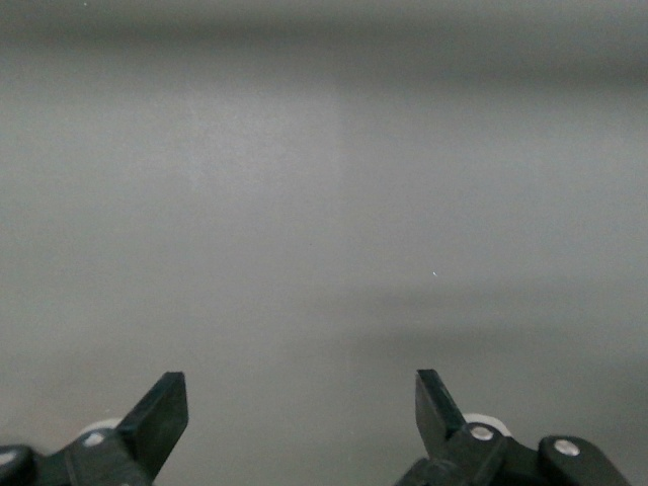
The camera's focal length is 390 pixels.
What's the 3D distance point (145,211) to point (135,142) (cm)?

I get 9.8 cm.

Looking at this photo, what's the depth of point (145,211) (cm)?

Its depth is about 56.8 cm.

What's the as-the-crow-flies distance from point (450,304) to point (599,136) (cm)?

It comes to 32.9 cm.

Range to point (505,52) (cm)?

I'd estimate 55.2 cm.

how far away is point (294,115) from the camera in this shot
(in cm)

55.6 cm from the camera.

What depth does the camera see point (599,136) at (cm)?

57.0 cm or so.

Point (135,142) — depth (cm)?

55.5 cm, roughly.

